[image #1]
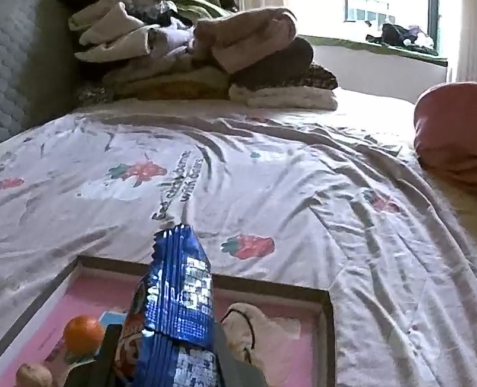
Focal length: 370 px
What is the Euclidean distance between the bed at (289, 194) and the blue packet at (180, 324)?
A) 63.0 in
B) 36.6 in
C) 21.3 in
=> C
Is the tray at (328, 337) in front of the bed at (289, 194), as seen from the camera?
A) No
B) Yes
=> B
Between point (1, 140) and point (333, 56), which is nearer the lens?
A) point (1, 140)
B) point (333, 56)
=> A
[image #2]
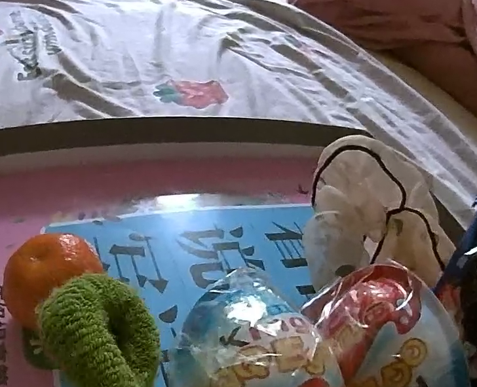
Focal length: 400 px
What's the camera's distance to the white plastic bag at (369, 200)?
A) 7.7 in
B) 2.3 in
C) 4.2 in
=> A
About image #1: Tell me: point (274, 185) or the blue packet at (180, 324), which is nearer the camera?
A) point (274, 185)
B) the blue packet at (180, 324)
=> B
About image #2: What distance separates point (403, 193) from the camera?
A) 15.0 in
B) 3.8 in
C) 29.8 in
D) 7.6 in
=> D
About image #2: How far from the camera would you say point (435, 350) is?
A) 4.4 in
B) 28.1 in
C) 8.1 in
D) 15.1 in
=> A
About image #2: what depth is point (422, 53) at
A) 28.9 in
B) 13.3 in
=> A
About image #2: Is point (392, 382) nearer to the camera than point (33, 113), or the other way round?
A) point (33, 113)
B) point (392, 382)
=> B
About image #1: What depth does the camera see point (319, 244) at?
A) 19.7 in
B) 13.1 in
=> A
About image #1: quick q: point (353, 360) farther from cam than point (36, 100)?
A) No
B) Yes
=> A
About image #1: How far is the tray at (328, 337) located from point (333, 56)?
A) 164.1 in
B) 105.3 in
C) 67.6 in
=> B
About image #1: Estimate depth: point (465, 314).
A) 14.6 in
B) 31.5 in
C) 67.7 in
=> A
